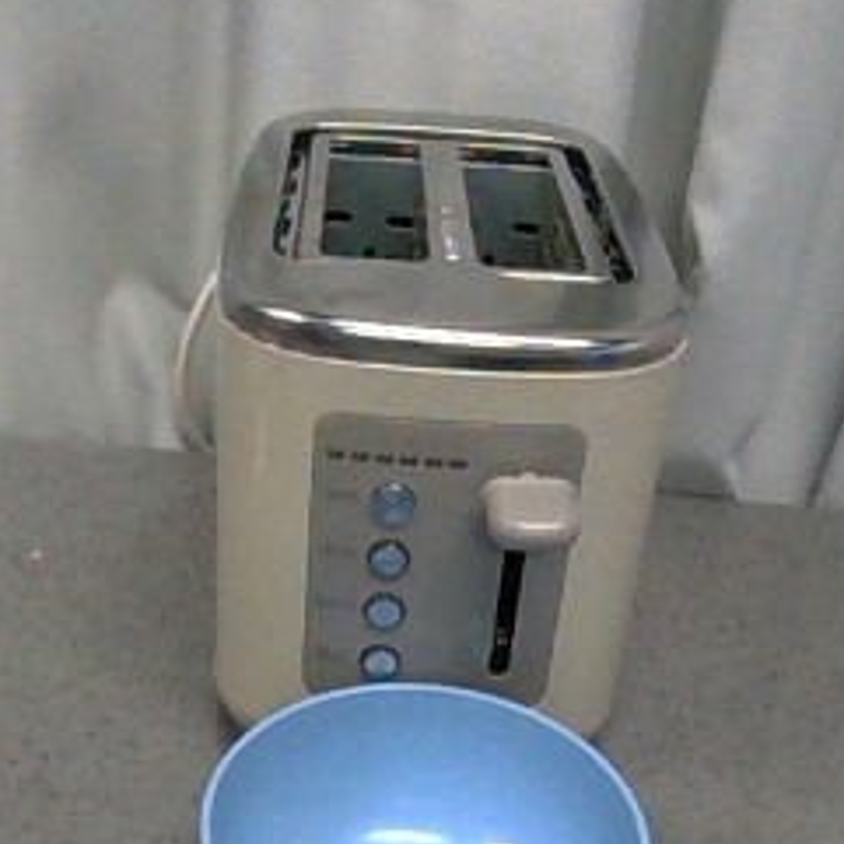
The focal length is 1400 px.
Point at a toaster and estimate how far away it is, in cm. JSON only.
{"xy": [446, 313], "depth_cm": 42.1}
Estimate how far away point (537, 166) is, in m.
0.56
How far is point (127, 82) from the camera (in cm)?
64.8
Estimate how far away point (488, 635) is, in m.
0.47
